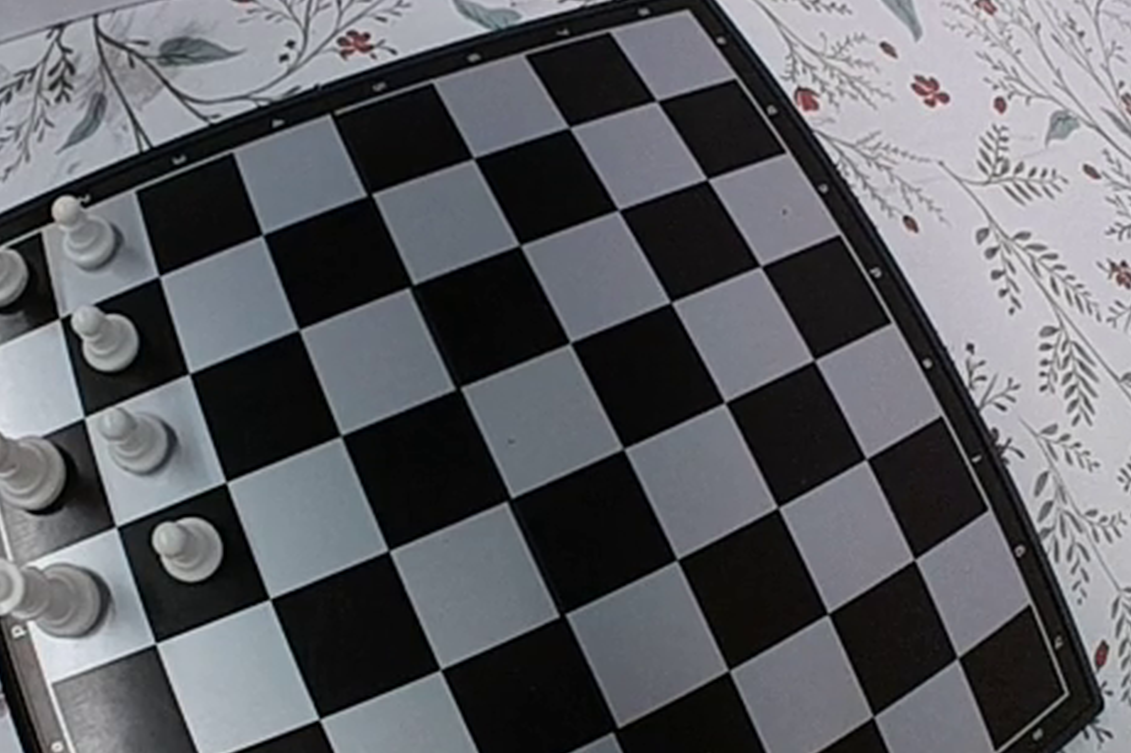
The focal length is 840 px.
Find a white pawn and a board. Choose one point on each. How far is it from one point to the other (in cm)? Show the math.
White pawn: pixel (187, 543), depth ≈ 18.4 cm
Board: pixel (592, 464), depth ≈ 20.9 cm
Gap across the image ≈ 9.8 cm
Depth gap = 20.9 − 18.4 = 2.5 cm
Total distance = √(gap across the image² + depth gap²) = √(9.8² + 2.5²) = 10.1 cm
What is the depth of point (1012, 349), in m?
0.25
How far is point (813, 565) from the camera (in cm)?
20.3
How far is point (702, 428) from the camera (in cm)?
21.4
